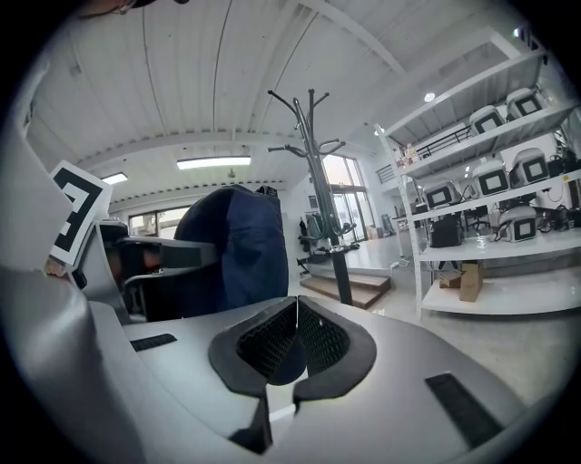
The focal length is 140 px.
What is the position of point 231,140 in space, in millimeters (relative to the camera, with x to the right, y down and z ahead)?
(-967, -1351, 1728)

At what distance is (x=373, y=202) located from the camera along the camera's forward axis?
5973 millimetres

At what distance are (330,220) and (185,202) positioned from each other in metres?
4.07

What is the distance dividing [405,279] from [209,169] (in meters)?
4.06

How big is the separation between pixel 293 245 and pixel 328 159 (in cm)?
434.2

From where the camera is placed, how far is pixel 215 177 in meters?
2.90

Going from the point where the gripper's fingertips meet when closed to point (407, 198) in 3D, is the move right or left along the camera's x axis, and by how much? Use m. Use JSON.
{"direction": "right", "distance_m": 0.951}

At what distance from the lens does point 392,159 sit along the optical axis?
99.4 centimetres

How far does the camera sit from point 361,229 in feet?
18.58

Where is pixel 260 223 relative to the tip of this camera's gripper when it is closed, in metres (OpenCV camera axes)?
(-0.029, -0.061, 0.033)

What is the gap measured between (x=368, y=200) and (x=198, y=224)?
7164 millimetres

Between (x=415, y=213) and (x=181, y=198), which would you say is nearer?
(x=415, y=213)

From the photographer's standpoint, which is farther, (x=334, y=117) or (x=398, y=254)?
(x=398, y=254)

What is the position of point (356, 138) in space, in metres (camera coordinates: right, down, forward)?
(2.584, -3.962, 4.919)

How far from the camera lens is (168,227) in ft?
9.51

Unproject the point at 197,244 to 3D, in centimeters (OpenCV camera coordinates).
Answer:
(-9.5, 1.3, 11.6)

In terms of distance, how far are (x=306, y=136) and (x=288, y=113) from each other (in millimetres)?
1782

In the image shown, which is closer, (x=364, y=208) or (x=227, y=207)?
(x=227, y=207)

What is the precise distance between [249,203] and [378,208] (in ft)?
23.56

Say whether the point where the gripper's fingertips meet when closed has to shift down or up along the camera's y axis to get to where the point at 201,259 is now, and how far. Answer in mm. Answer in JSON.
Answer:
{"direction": "up", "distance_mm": 25}

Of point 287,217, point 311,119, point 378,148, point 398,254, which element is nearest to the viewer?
point 311,119

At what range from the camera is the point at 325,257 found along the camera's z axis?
3.86 metres

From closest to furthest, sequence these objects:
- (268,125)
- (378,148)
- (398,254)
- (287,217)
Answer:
(268,125)
(398,254)
(287,217)
(378,148)

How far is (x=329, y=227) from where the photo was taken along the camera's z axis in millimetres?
482

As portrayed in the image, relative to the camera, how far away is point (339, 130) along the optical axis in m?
2.11

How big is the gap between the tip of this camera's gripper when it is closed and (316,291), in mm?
2601

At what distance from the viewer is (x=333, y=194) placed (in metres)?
5.33
